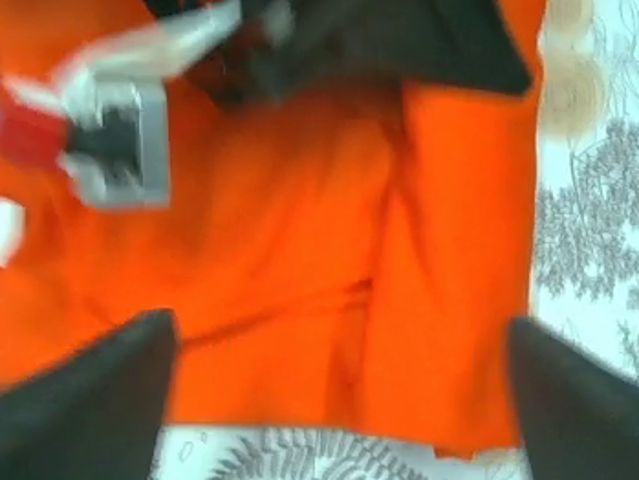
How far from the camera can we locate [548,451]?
118mm

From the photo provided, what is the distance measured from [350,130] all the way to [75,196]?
0.363ft

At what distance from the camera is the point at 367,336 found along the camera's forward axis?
0.274 metres

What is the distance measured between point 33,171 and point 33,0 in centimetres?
7.4

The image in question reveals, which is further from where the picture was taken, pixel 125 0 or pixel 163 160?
pixel 125 0

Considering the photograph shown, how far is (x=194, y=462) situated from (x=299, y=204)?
11.5cm

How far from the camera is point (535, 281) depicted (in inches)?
12.20

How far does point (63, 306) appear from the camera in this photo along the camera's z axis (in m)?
0.272

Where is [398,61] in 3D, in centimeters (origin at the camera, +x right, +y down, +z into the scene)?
(2.8, -6.3, 25.2)

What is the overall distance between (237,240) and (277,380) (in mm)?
59

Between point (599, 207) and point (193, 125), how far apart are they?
179mm

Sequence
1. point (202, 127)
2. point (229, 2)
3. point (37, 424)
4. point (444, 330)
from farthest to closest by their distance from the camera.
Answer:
1. point (202, 127)
2. point (444, 330)
3. point (229, 2)
4. point (37, 424)

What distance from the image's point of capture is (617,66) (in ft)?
1.048

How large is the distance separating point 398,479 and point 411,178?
0.126 meters

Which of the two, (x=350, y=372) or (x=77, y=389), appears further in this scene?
(x=350, y=372)

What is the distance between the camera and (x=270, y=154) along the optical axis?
293 mm

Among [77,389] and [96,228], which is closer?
[77,389]

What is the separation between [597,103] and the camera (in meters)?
0.318

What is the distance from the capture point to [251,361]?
29.1 cm

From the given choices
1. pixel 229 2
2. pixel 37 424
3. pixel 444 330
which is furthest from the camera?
pixel 444 330

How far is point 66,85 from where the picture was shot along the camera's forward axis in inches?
8.35

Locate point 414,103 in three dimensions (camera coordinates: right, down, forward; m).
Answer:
(0.037, -0.053, 0.277)

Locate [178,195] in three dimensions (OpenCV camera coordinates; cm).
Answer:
(-5.5, -1.8, 28.6)
